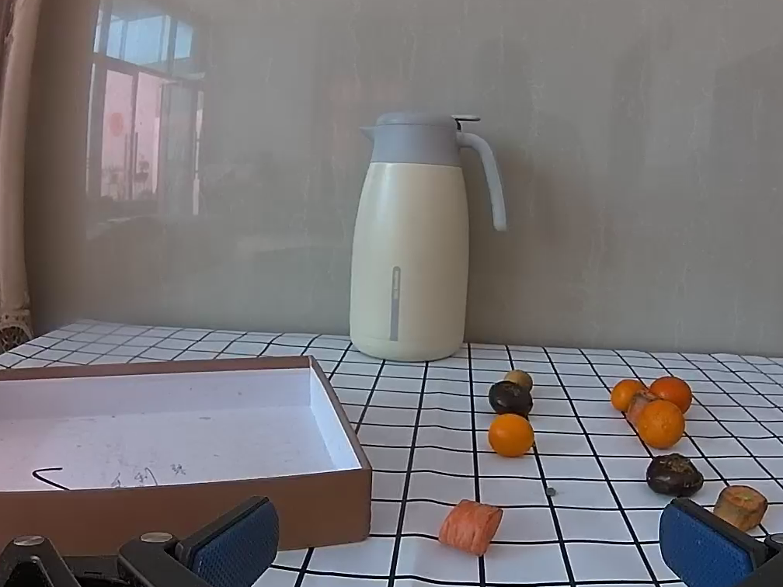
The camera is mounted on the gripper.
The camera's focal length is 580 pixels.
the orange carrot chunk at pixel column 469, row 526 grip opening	0.03m.
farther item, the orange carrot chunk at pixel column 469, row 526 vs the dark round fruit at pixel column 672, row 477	The dark round fruit.
